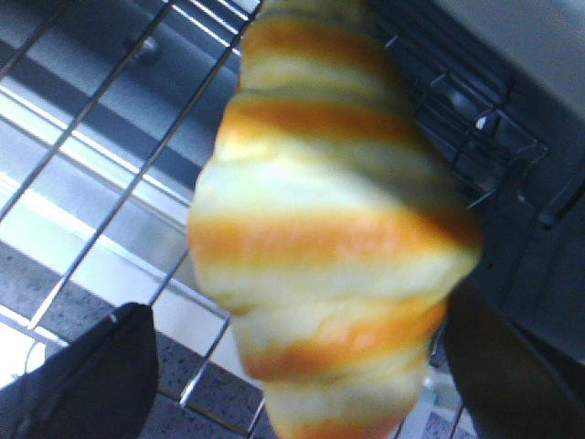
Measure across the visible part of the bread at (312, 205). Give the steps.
True size ≈ 10.0 cm
Edges: (241, 65), (413, 404)
Size in pixels = √((413 - 241)² + (404 - 65)²) = 380 px
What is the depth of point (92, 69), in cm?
17.5
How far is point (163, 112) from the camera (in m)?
0.18
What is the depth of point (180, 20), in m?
0.19
